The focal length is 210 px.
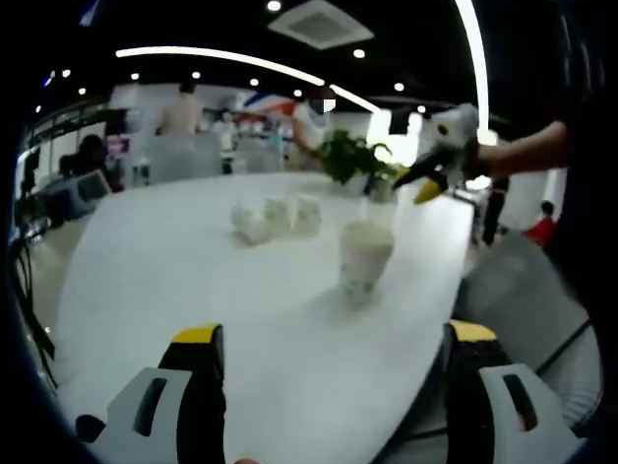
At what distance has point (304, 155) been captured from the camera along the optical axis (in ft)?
5.294

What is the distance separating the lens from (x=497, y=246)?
0.308 m

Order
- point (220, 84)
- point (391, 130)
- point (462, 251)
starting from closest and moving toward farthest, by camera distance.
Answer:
point (462, 251) → point (391, 130) → point (220, 84)

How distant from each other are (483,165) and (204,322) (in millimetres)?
475

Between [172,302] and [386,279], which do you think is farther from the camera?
[386,279]

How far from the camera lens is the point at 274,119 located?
5016mm

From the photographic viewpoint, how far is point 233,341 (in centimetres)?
20.1

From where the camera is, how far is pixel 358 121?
5.329 metres

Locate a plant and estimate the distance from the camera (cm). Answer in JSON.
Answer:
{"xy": [351, 155], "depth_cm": 80.9}

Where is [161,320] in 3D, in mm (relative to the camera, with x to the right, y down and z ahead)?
(-189, 108, 199)

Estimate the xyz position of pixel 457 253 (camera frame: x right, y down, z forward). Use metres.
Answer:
(0.414, 0.059, 0.481)

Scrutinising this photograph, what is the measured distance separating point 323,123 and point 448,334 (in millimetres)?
1829

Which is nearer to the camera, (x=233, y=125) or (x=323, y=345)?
(x=323, y=345)

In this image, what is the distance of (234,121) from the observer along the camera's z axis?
4430mm

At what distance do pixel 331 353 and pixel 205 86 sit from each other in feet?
18.215

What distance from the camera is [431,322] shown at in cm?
24.6

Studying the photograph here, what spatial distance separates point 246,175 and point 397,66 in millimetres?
3792

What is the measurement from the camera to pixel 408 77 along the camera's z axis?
9.961 ft
